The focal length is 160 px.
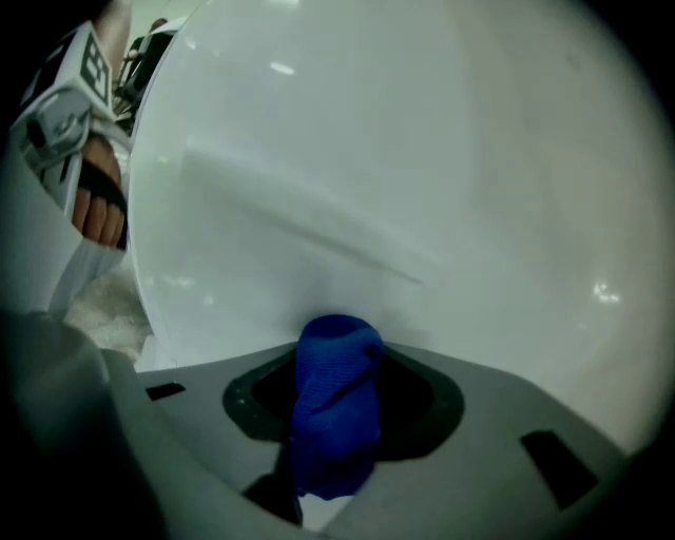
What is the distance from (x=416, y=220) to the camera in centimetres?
7.8

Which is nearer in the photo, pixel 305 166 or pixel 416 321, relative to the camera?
pixel 305 166

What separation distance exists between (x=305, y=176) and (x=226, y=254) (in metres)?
0.056

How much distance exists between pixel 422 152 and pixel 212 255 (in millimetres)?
127

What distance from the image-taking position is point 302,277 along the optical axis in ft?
0.256

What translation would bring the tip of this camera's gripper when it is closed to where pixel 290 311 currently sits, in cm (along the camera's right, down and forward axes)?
(-1.8, -3.0, -2.6)

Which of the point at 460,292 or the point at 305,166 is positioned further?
the point at 460,292

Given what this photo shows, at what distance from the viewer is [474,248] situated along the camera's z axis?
88mm

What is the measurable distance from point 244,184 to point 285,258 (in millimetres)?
43

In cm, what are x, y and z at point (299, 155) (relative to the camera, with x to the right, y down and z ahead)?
(-1.9, -5.4, 6.6)

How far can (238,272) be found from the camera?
74 millimetres

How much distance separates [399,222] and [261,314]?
0.087 m

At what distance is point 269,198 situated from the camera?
0.228ft

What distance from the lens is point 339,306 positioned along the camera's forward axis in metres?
0.084

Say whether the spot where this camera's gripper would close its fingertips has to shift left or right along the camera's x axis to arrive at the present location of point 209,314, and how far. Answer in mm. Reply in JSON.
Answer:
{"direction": "left", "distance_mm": 68}

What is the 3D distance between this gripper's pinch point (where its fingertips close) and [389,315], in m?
0.047

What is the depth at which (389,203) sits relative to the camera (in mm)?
76

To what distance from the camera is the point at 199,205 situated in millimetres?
66

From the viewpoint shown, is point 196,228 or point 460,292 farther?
point 460,292

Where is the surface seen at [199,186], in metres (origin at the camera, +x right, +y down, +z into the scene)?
(-0.074, -0.043, 0.064)

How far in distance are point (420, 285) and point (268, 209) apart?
0.093 m

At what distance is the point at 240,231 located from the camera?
71 mm

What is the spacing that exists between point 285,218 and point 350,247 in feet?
0.113

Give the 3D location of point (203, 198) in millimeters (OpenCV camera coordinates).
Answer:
(-71, -36, 65)
